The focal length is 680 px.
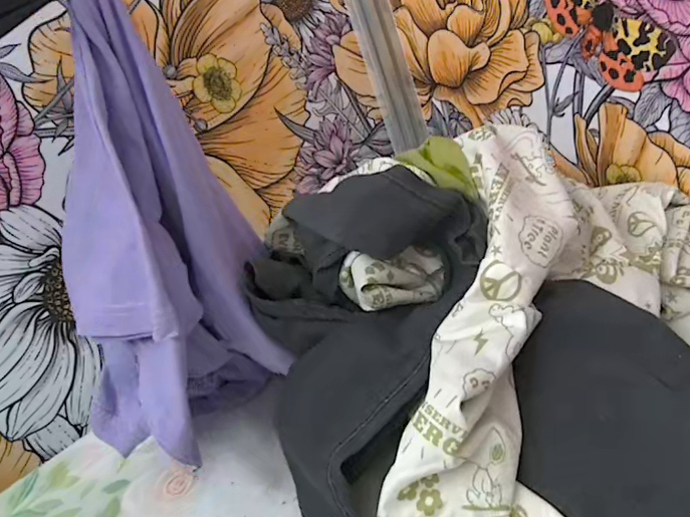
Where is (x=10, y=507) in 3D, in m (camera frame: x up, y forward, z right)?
(-0.230, 0.725, -0.323)

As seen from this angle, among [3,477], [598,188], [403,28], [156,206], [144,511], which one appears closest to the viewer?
[156,206]

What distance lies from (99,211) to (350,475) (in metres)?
0.250

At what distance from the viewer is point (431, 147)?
0.584 meters

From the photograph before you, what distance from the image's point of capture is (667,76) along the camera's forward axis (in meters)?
0.588

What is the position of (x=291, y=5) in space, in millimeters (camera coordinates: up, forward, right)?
(296, 859, -61)

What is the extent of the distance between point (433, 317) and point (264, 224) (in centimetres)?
41.6

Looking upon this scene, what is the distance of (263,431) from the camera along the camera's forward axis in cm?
66.3

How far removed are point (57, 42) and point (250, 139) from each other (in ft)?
0.745

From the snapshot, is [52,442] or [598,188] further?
[52,442]

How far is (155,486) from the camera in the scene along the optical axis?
2.168 ft

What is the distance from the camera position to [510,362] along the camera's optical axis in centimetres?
48.7

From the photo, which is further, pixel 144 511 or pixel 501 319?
pixel 144 511

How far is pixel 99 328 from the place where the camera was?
484 millimetres

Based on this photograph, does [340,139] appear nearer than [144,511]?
No

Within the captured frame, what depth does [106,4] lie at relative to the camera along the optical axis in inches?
17.70

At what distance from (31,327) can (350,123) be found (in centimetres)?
44.6

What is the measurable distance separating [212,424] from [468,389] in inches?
13.49

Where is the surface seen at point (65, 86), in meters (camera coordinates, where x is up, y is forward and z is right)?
(0.170, 0.760, -0.287)

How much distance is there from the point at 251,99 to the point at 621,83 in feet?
1.463

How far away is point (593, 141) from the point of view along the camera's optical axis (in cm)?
70.4

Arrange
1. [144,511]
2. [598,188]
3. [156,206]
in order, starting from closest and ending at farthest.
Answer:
[156,206] < [144,511] < [598,188]

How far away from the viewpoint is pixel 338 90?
91.9cm
